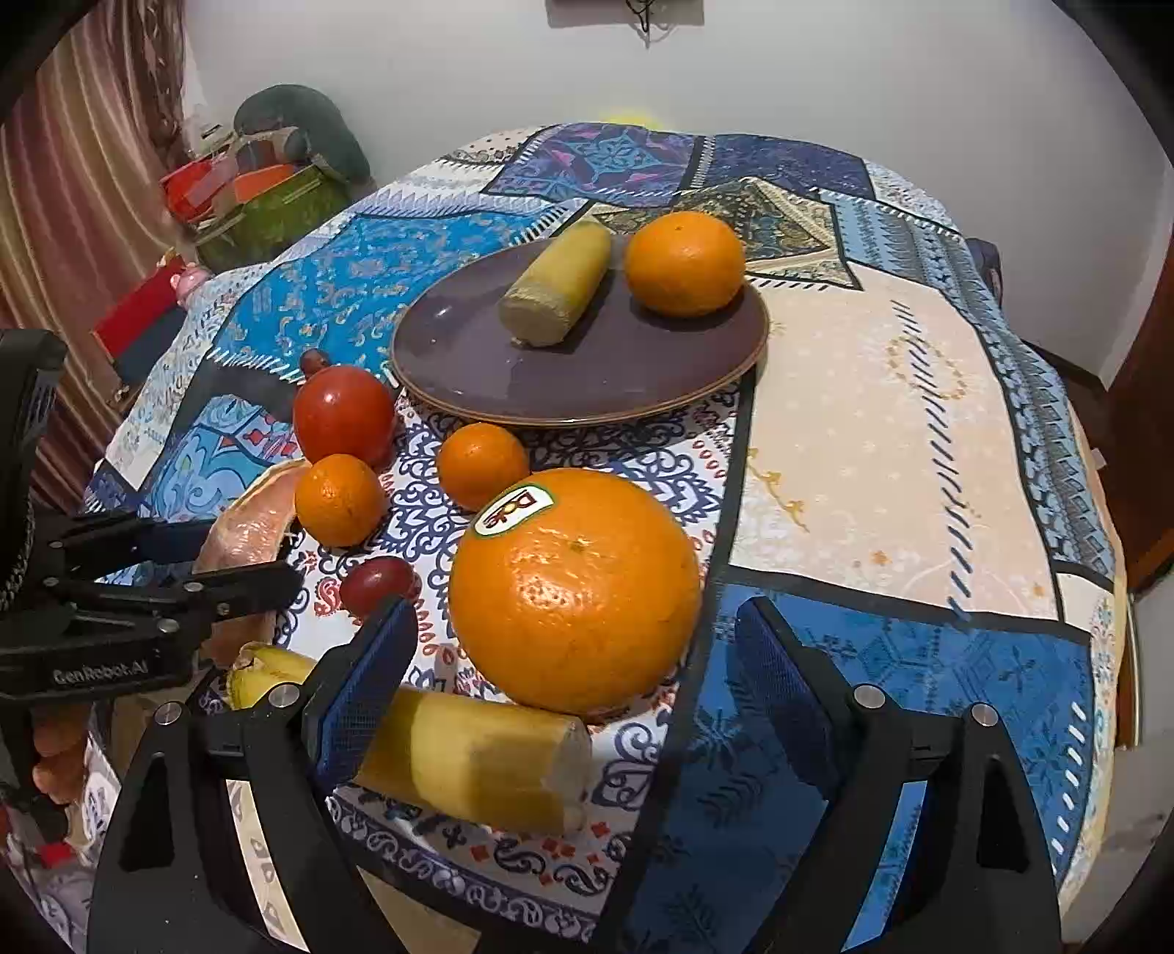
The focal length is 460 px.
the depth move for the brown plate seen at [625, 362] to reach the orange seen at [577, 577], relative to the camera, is closer
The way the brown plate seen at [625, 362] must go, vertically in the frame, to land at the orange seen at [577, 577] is down.
